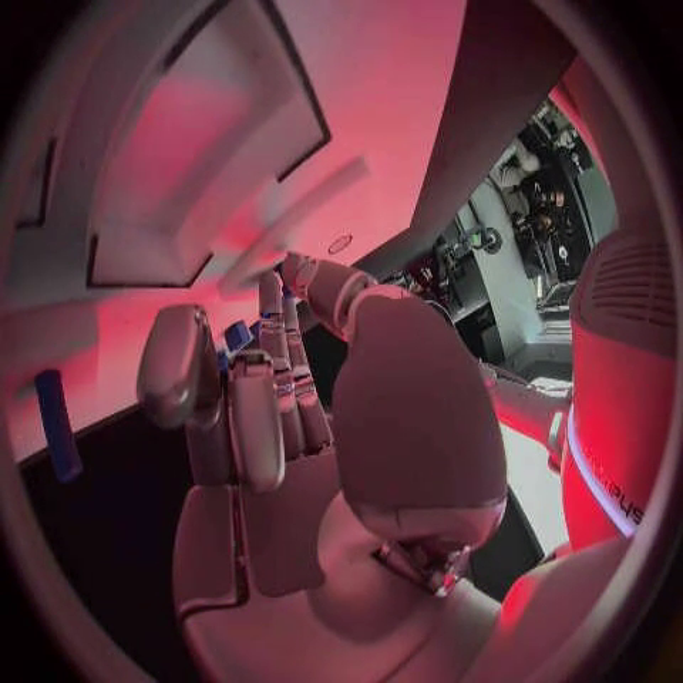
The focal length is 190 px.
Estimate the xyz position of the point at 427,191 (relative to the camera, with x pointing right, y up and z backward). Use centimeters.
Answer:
(8.9, 11.7, -15.5)

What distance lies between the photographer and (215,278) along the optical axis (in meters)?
0.096

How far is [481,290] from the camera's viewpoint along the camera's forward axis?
51.32 inches

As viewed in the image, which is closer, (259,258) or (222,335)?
(259,258)

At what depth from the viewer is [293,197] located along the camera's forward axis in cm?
7.9

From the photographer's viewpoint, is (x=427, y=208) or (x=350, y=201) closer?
(x=350, y=201)

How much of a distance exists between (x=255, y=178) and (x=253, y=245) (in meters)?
0.053

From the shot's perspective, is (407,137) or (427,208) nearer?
(407,137)

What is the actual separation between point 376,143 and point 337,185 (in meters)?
0.027

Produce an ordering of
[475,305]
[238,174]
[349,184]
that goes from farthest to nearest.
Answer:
[475,305] > [349,184] > [238,174]

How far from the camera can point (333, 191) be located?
9.2 cm

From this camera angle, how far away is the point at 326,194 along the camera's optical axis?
9.0 cm

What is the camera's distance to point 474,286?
4.274 ft

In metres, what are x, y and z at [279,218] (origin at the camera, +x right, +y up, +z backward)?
(-0.029, 0.049, -0.087)

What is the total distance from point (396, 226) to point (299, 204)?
0.155 m

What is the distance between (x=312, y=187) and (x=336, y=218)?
3.9 cm

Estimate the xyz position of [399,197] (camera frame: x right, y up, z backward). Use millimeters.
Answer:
(52, 95, -137)

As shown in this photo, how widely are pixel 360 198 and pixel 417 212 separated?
0.410ft

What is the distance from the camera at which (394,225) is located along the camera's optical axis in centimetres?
19.8

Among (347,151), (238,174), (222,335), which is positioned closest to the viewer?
(238,174)

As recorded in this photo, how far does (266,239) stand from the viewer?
0.311ft

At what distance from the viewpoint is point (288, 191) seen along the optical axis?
0.074m
